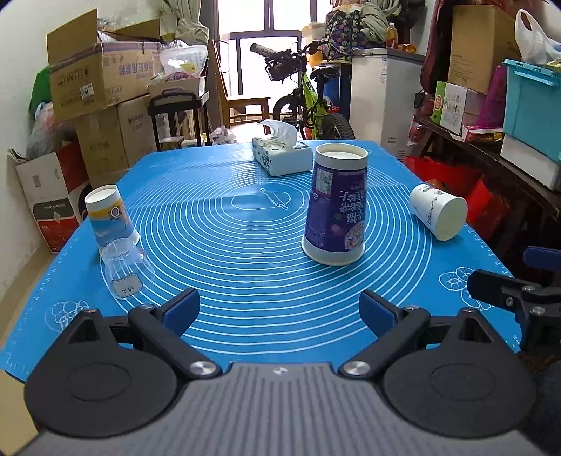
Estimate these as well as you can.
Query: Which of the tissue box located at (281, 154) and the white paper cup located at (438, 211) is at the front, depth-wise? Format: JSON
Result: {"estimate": "white paper cup"}
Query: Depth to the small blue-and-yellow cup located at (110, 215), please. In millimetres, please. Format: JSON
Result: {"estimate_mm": 285}
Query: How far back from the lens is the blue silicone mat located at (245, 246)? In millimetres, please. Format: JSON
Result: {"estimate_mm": 326}
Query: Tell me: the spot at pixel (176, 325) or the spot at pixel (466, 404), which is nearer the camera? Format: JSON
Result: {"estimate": "spot at pixel (466, 404)"}
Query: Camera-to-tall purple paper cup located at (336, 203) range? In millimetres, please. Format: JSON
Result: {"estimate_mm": 259}
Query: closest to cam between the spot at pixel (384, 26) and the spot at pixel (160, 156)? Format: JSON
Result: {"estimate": "spot at pixel (160, 156)"}
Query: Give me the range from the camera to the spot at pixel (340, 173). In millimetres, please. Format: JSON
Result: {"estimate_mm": 245}
